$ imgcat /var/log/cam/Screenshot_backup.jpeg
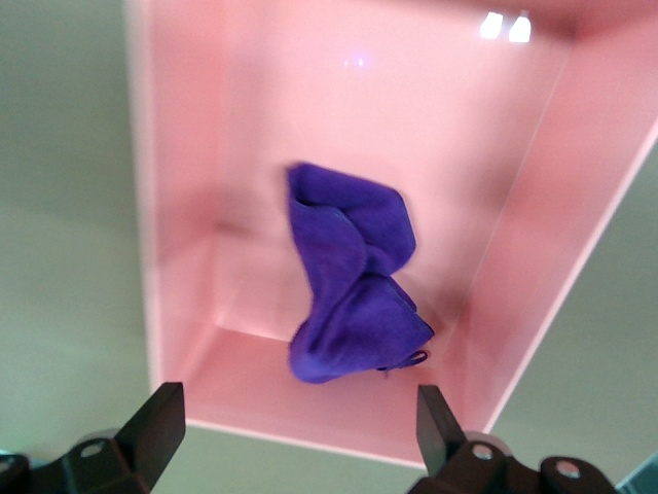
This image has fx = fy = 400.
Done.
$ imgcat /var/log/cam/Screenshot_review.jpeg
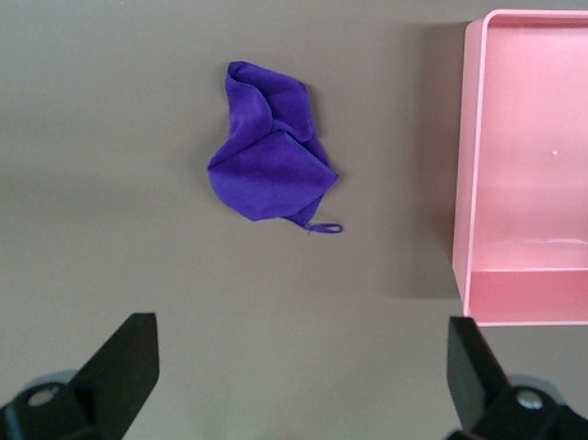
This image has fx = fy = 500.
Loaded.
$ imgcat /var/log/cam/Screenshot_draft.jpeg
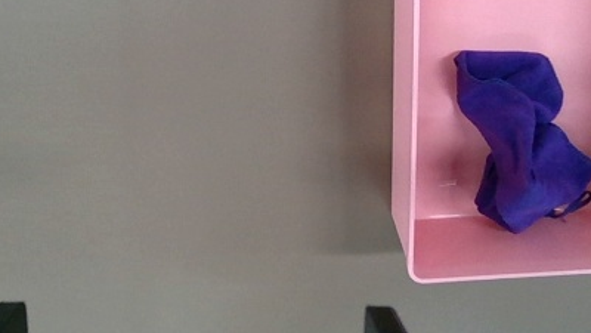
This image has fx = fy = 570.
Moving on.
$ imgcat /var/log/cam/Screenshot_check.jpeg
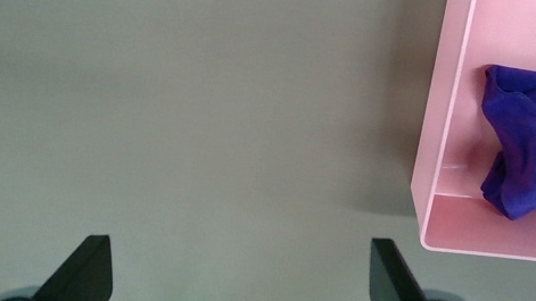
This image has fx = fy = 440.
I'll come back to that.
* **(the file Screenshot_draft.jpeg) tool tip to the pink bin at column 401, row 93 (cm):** 39.4
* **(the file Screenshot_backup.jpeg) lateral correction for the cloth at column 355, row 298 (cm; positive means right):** 3.0
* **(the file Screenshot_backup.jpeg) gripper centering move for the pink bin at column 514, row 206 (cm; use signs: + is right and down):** (14.8, -7.5)
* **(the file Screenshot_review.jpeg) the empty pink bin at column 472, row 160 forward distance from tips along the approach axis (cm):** 32.1
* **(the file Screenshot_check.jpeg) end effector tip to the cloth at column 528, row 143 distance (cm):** 42.7
